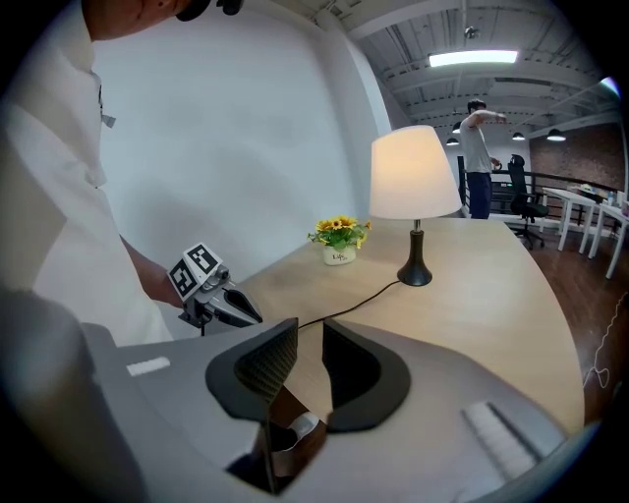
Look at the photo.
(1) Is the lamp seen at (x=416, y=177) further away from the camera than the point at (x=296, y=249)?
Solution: no
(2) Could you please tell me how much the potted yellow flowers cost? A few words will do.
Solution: The photo can't show that.
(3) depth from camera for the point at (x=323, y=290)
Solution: 433 millimeters
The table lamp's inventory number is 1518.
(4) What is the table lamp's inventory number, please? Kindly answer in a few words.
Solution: It is 1518.
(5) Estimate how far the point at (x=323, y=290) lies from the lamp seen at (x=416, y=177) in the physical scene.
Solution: 365 millimeters
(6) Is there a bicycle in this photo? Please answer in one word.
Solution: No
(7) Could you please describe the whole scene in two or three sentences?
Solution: A gripper with black fingers points toward a light wooden table holding a table lamp with a pale shade and a small pot of yellow flowers. A person in a white shirt stands close by on the left, near a device with black-and-white square markers. In the background, another person stands in an open office with a dark floor, white tables and a black office chair.
